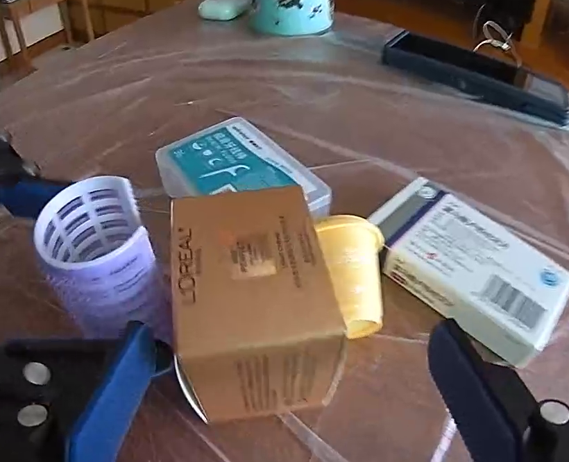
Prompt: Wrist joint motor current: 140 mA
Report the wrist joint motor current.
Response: The wrist joint motor current is 140 mA.

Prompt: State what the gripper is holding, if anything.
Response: The gripper isn't holding anything; its fingers are open.

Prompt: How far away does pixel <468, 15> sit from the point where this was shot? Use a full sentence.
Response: Relative to the camera, pixel <468, 15> sits at a depth of 119.9 centimeters.

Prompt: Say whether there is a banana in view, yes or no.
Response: No, there isn't.

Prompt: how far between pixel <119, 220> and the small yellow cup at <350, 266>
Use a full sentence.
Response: The direct distance between pixel <119, 220> and the small yellow cup at <350, 266> works out to 8.3 centimeters.

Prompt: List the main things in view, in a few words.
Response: Brown L'Oreal box, purple basket, yellow cup, teal-labelled case, white box, teal container, black tray

